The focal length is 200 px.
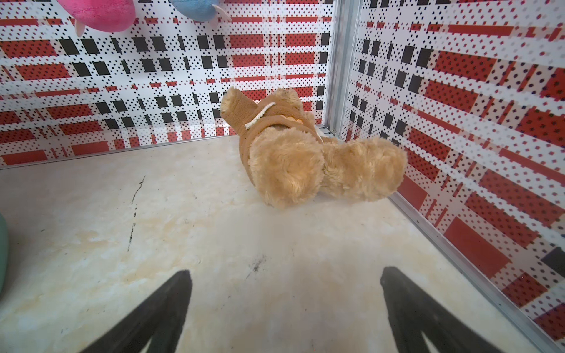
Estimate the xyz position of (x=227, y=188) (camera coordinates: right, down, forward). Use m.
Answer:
(-0.091, 0.022, 0.319)

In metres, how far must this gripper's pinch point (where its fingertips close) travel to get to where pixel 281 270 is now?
0.13

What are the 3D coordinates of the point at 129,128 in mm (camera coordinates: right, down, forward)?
(-349, -95, 444)

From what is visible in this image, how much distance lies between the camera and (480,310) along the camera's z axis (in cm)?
18.6

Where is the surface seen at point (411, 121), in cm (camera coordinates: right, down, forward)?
(21.0, -8.1, 32.8)

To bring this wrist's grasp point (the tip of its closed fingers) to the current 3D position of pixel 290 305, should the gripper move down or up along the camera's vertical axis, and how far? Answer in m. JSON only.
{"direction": "down", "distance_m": 0.067}

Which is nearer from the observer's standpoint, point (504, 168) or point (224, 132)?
point (504, 168)

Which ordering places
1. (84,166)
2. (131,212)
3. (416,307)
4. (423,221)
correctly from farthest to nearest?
(84,166), (423,221), (131,212), (416,307)

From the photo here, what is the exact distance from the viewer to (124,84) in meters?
0.40

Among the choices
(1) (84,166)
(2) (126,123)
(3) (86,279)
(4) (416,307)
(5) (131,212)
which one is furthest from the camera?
(2) (126,123)

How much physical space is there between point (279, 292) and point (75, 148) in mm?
536

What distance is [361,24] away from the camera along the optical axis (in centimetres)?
39.9

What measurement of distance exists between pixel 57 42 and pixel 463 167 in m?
0.66

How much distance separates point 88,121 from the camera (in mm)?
416

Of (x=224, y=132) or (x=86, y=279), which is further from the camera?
(x=224, y=132)

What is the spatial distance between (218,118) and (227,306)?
0.39 meters

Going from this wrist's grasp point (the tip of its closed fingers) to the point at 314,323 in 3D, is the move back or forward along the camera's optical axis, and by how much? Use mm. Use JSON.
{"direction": "forward", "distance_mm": 83}

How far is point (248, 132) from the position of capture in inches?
11.21

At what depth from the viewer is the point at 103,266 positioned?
8.58 inches

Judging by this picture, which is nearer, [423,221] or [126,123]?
[423,221]

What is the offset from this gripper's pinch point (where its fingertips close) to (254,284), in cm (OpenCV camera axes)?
(-3.2, 5.6, 10.8)

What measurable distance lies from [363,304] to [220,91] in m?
0.45

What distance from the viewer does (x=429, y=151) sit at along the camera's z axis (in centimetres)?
30.6

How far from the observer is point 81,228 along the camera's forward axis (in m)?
0.26

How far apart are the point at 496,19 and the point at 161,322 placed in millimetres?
364

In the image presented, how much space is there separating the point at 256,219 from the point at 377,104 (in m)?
0.32

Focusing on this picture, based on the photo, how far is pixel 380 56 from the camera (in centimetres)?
36.7
